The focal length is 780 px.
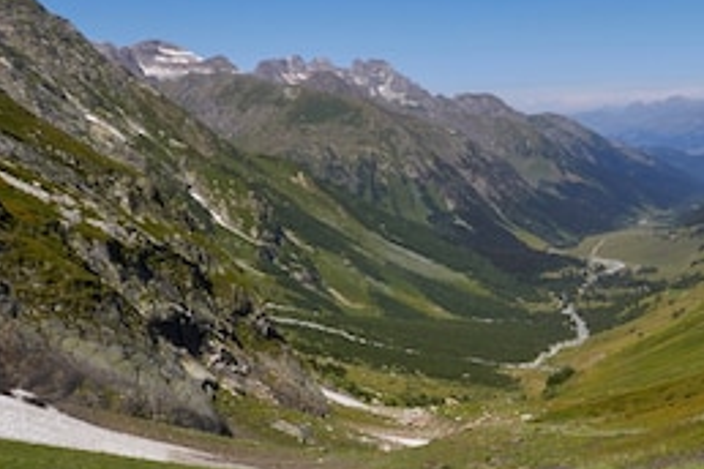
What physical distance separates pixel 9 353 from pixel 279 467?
26.1 m

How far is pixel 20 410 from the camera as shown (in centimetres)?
5860

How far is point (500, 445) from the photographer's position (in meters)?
75.2

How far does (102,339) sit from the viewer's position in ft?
260

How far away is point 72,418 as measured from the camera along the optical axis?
2423 inches

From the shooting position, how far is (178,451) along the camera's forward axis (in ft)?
190

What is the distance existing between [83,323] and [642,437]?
175ft

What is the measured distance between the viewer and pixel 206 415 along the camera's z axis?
75.9m

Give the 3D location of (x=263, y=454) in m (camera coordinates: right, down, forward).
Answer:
(-6.87, 18.52, 66.75)

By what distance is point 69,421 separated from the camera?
59871 millimetres

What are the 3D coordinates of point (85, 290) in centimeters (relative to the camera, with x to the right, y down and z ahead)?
(-2590, 625, 8723)

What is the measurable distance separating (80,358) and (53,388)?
5.46 meters

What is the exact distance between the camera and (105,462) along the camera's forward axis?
44822mm

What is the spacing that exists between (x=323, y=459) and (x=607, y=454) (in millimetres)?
24677

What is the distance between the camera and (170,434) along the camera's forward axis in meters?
64.7

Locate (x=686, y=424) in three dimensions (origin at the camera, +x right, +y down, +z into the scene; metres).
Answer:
(28.47, 16.18, 61.42)
